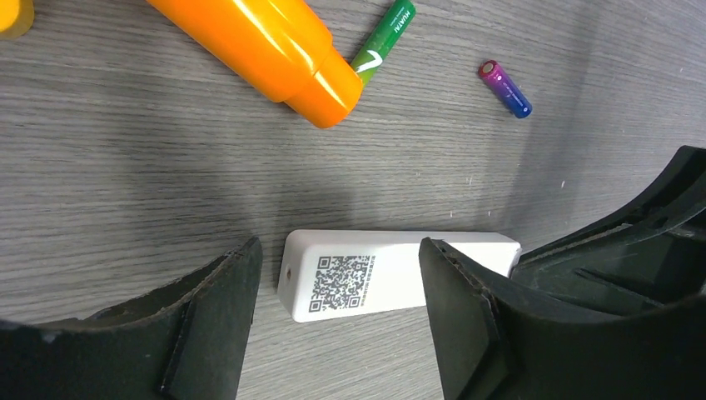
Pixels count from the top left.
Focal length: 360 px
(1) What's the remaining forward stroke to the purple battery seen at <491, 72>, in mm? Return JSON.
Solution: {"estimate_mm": 87}
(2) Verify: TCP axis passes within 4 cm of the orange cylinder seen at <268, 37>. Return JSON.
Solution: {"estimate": false}
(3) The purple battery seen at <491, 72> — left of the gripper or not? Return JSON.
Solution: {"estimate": false}
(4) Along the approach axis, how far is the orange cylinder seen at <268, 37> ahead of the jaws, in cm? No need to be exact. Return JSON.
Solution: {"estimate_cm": 2}
